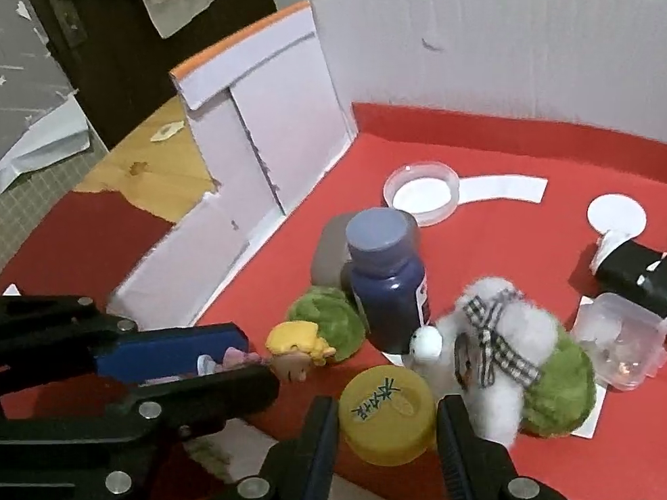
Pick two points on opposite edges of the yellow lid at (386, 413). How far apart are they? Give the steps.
Physical size: about 3.1 cm
Endpoints: (381, 365), (393, 467)
Apparent size = sqrt((393 - 381)^2 + (467 - 365)^2) = 103 px
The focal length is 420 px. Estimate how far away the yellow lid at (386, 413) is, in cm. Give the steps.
Depth = focal length * physical size / apparent size = 420 * 3.1 / 103 = 12.6 cm
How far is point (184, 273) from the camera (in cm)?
20.0
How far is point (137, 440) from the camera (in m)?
0.093
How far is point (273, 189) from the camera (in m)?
0.240
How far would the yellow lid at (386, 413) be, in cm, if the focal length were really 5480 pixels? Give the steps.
Depth = focal length * physical size / apparent size = 5480 * 3.1 / 103 = 164.9 cm
